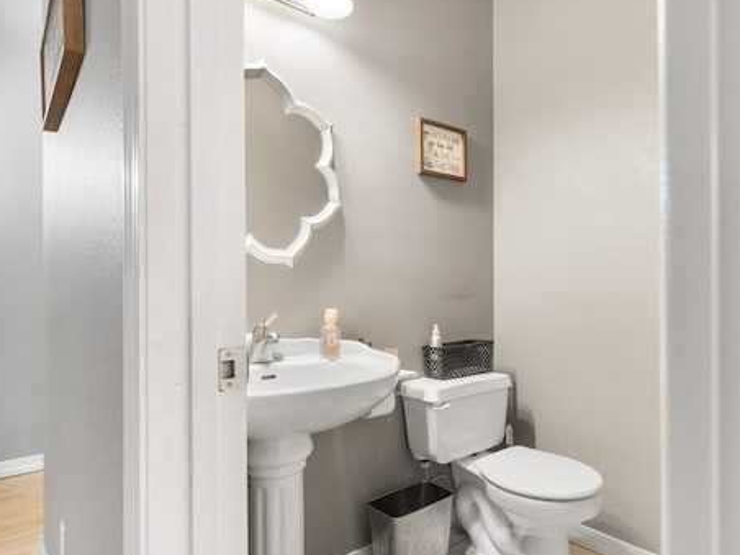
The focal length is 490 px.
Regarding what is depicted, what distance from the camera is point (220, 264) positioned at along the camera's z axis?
689 mm

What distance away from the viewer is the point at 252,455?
128cm

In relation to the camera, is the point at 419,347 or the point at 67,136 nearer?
the point at 67,136

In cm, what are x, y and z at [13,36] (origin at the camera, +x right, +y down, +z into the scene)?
(-188, -128, 292)

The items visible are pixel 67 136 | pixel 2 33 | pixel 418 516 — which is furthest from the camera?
pixel 2 33

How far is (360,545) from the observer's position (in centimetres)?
172

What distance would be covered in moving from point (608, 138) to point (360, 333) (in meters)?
1.19

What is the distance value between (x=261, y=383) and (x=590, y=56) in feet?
5.62

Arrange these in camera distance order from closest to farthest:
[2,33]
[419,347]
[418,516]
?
[418,516] → [419,347] → [2,33]

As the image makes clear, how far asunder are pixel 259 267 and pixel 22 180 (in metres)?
2.09

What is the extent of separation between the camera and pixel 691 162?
20 cm

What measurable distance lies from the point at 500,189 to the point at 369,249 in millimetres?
770

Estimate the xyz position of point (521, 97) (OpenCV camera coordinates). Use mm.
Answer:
(674, -792, 2132)

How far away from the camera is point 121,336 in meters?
0.72

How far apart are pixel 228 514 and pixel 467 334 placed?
5.06ft

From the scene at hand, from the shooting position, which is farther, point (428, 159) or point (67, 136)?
point (428, 159)

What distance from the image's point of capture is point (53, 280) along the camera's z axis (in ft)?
5.14

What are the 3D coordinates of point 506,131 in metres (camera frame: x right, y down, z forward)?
(0.62, -0.66, 2.19)

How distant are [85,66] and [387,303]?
3.79 feet

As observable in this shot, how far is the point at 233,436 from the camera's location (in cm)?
70

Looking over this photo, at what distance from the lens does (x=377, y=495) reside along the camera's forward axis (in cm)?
178

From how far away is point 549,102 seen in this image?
79.2 inches

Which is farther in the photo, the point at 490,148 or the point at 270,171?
the point at 490,148
